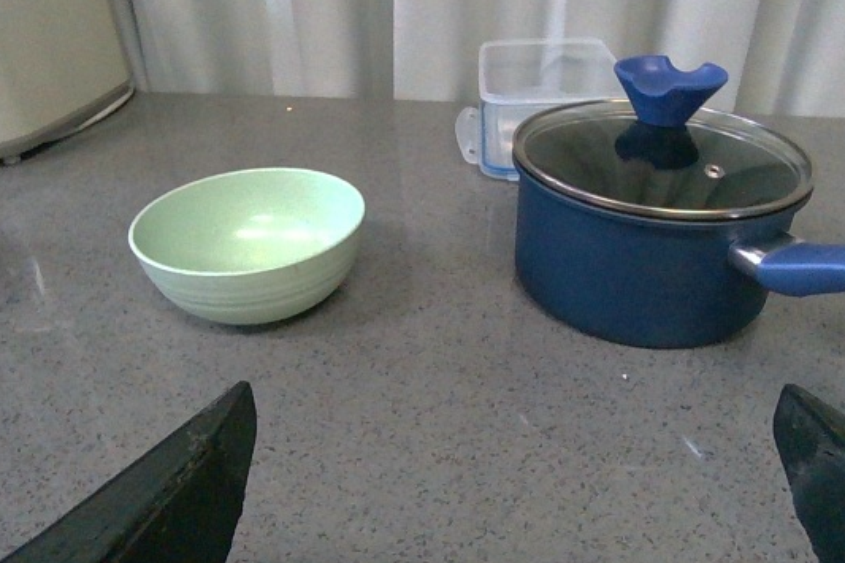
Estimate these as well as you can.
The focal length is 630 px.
In this image, the green bowl at pixel (251, 246) sits on the gripper's left.
In this image, the pot at pixel (625, 259) sits on the gripper's right.
In this image, the blue knob at pixel (666, 95) sits on the gripper's right.
For the fingertips to be even with the blue knob at pixel (666, 95), the arm must advance 25.2 centimeters.
In the gripper's forward direction, the gap from the tips to the green bowl at pixel (251, 246) measures 29.3 centimeters.
